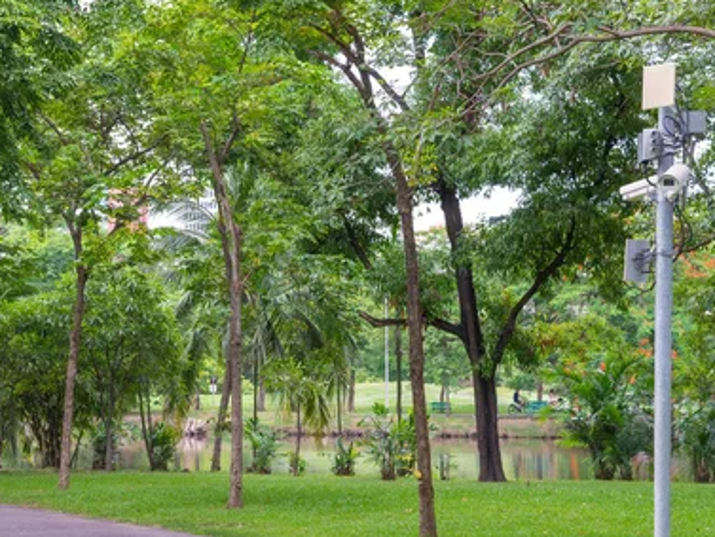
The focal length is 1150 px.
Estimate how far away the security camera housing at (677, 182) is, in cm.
922.7
